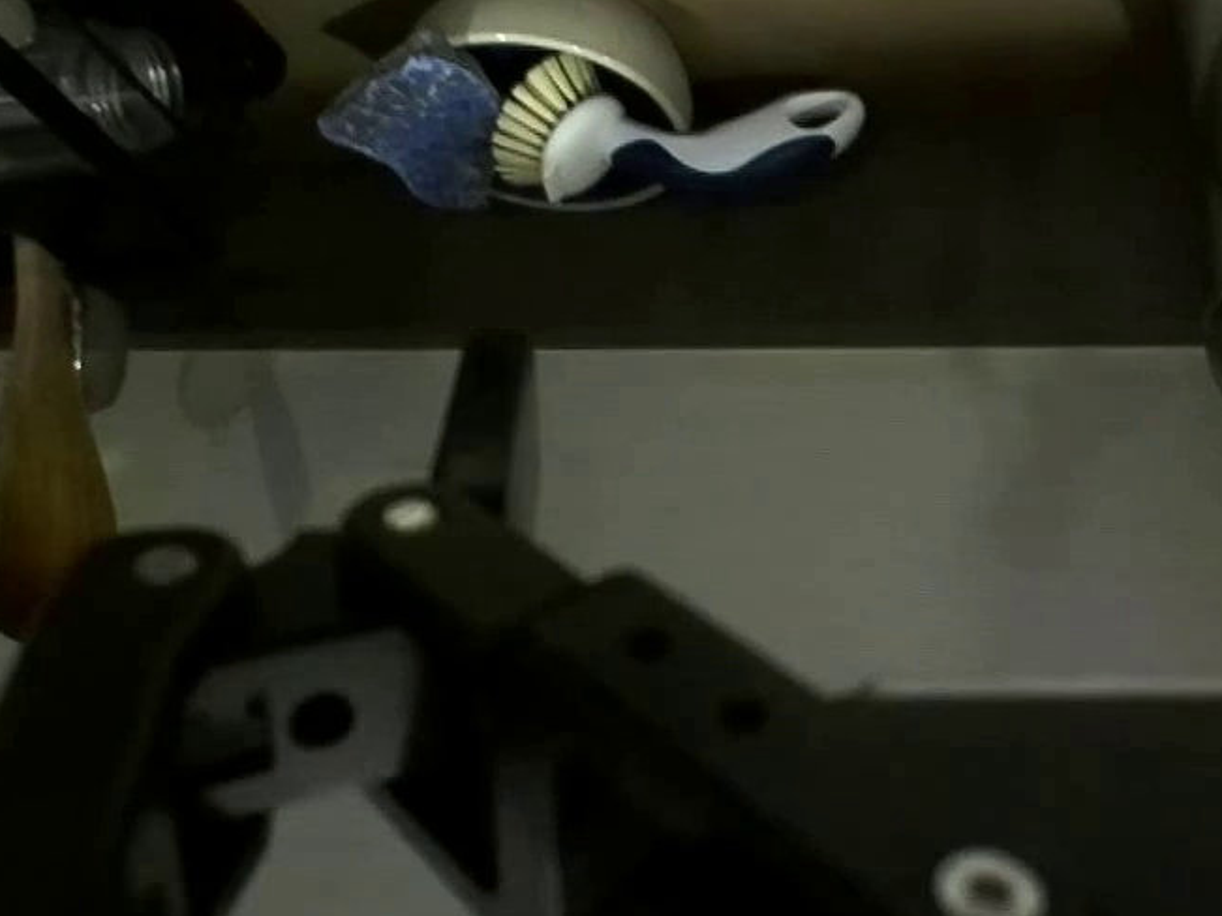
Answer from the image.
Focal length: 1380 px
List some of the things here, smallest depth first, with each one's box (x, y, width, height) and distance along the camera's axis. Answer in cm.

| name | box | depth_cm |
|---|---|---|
| blue sponge | [317, 30, 184, 180] | 56.5 |
| blue white dish brush | [488, 54, 377, 149] | 57.3 |

